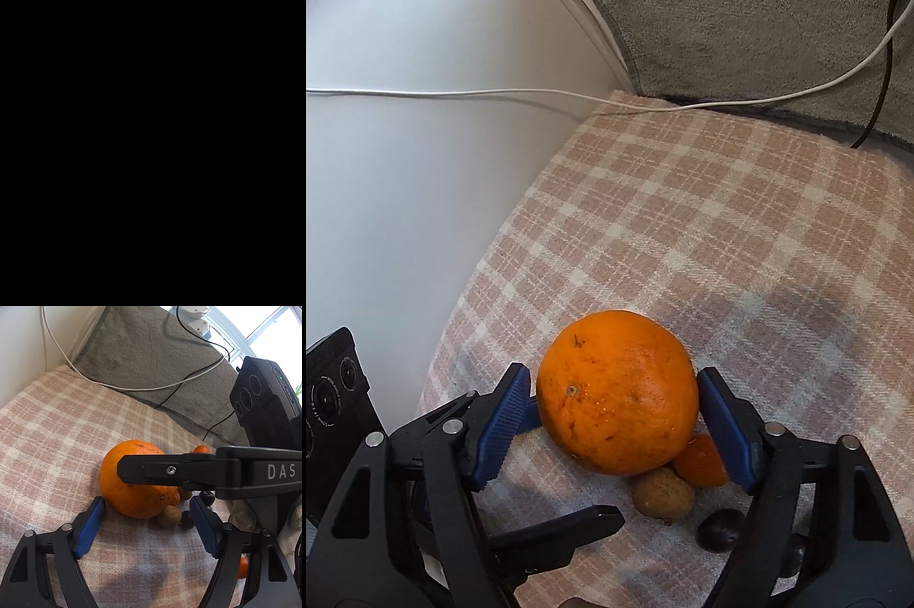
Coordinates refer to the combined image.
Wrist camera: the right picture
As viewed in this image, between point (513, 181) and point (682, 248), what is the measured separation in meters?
0.164

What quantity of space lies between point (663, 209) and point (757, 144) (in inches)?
3.15

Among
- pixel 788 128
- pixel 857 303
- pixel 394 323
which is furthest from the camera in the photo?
pixel 394 323

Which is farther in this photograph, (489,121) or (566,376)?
(489,121)

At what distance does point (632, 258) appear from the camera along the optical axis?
16.9 centimetres

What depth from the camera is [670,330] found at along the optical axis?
14.6 centimetres

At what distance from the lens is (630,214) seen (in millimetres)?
180

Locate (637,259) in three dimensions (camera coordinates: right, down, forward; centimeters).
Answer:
(1.6, -2.6, 16.7)

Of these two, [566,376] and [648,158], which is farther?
[648,158]

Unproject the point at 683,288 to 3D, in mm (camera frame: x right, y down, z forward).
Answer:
(39, -8, 149)

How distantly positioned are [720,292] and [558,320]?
10.1 cm

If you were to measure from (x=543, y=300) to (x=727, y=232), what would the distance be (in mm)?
126

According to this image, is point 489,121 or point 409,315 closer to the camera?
point 489,121

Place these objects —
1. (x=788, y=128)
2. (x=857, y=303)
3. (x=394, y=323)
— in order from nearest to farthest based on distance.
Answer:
1. (x=857, y=303)
2. (x=788, y=128)
3. (x=394, y=323)

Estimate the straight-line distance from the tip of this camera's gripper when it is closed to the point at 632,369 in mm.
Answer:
35

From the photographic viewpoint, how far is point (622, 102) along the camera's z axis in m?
0.220

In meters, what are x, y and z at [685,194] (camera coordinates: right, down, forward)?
(0.047, -0.067, 0.164)

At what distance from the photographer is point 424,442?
6.3cm

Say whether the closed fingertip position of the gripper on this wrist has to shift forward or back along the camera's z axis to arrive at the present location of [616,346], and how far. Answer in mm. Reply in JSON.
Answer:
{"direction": "back", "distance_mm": 28}

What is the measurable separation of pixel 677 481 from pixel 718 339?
70 mm

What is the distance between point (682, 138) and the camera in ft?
0.586

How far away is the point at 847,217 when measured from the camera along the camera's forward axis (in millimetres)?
109

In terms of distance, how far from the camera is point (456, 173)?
18.8cm

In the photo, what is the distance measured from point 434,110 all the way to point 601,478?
267 mm

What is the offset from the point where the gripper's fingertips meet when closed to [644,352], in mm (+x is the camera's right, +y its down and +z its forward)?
(11, -15, -30)

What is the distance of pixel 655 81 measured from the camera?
0.202 meters

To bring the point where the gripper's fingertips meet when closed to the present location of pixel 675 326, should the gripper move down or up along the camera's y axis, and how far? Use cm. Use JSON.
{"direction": "up", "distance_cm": 2.1}
